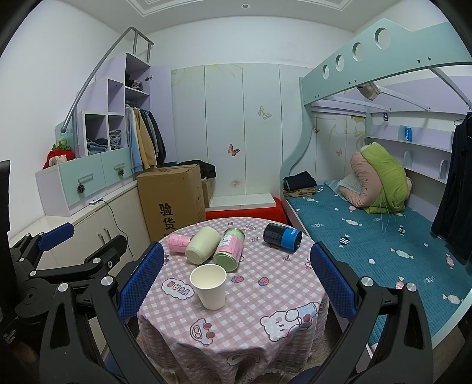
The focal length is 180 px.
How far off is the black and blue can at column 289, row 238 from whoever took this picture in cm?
around 50.9 centimetres

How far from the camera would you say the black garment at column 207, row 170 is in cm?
around 177.0 centimetres

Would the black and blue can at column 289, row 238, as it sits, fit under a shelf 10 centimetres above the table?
yes

